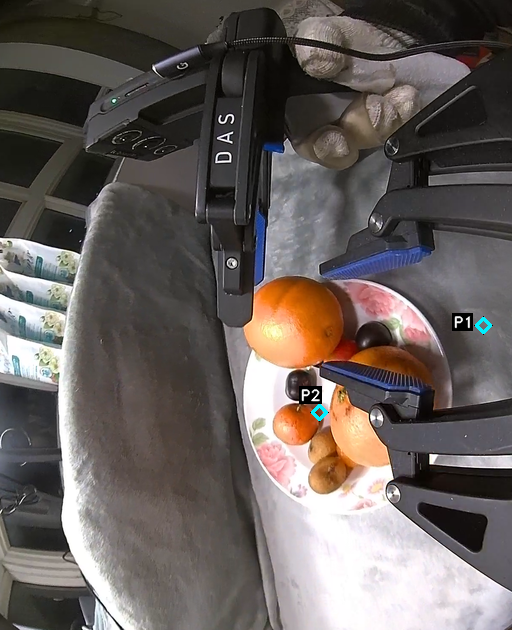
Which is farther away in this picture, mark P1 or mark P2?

mark P2

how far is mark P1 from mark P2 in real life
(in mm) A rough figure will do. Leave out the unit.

149

